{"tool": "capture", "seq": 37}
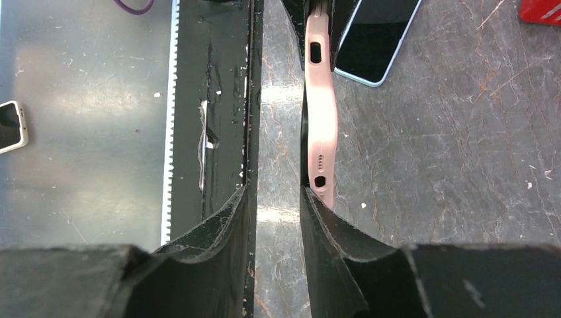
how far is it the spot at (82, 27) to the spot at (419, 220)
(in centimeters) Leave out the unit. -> 61.1
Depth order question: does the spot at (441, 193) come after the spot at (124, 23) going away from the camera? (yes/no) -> no
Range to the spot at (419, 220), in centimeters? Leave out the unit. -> 37.6
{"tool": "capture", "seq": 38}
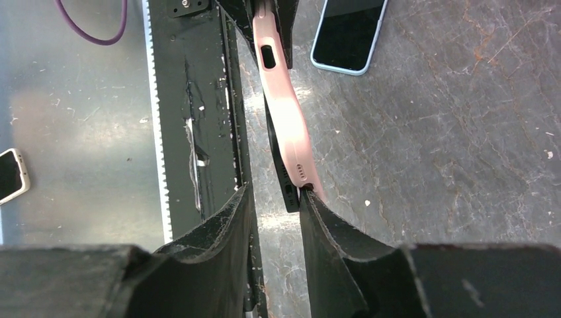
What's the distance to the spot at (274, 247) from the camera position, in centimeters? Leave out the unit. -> 39.2
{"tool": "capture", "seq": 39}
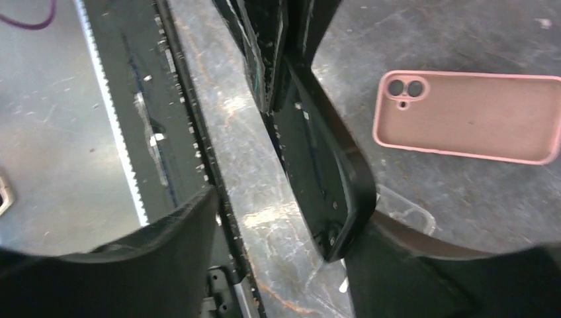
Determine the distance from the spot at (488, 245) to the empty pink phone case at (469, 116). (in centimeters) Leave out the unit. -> 12.7
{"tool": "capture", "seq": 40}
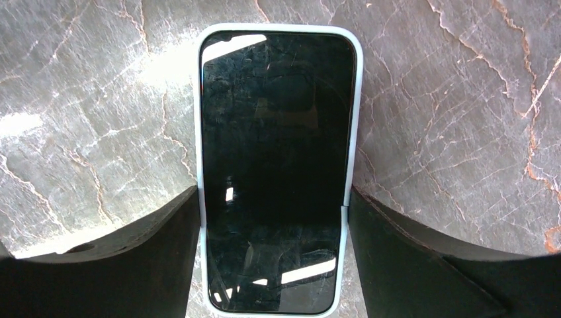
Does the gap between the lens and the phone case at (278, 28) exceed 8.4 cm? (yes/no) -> yes
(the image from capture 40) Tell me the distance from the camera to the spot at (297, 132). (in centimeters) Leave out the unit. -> 13.7
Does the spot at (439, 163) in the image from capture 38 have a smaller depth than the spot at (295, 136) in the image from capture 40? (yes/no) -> no
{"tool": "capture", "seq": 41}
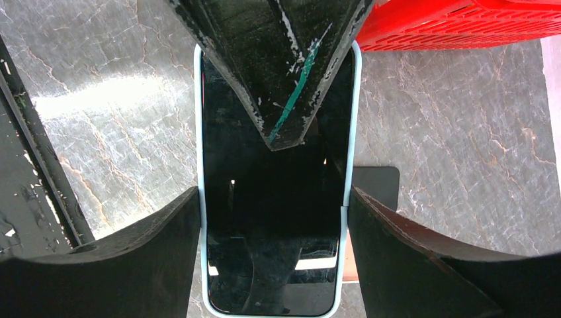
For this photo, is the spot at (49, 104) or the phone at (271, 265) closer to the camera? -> phone at (271, 265)
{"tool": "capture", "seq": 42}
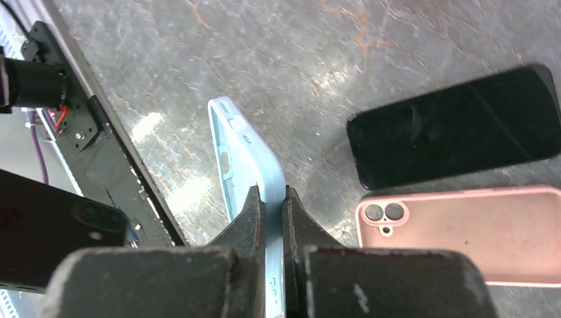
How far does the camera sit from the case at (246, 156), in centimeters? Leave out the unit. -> 12.2
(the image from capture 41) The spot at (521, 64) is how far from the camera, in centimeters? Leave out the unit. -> 45.4
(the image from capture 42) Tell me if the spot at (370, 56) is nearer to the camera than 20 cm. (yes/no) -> no
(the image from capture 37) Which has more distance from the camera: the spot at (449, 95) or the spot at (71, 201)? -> spot at (71, 201)
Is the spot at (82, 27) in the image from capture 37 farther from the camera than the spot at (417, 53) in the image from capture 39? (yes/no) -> yes
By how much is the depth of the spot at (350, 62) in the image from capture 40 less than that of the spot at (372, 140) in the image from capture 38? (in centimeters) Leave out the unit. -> 23.1
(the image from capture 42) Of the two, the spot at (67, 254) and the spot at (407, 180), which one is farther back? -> spot at (407, 180)
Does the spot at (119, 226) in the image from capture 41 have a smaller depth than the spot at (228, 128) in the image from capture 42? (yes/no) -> no
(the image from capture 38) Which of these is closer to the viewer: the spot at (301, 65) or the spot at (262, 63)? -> spot at (262, 63)
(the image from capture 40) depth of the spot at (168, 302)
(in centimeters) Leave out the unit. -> 9.7
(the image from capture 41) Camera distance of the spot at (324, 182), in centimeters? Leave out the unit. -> 13.7
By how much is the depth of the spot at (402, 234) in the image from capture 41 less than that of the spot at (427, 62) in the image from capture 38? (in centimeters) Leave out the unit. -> 26.0
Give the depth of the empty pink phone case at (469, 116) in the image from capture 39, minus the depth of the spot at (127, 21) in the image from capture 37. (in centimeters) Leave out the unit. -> -19.7
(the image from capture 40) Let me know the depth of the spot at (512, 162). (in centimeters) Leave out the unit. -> 14.8
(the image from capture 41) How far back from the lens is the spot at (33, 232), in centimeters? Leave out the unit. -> 29.2
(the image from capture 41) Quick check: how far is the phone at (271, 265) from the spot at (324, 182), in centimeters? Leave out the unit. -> 5.2
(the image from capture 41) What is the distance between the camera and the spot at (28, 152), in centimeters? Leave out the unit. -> 28.5
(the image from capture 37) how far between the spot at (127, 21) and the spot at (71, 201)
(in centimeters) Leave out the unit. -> 31.1
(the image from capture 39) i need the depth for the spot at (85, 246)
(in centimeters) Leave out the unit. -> 44.8
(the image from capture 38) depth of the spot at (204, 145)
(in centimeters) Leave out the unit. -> 41.8
